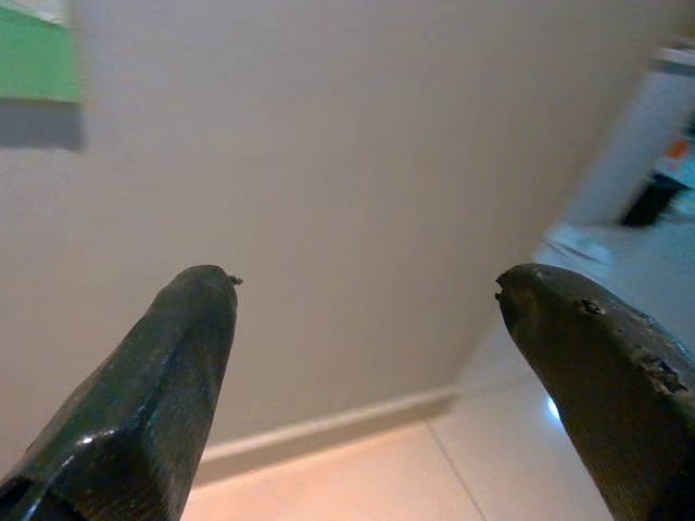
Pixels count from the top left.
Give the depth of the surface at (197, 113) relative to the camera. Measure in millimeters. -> 363 mm
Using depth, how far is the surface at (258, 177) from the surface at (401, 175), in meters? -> 0.161 m
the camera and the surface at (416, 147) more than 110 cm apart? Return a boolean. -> false
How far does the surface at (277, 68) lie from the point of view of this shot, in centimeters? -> 36.6 cm
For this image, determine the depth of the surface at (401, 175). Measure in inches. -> 19.4 in
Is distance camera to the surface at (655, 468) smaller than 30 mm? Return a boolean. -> false
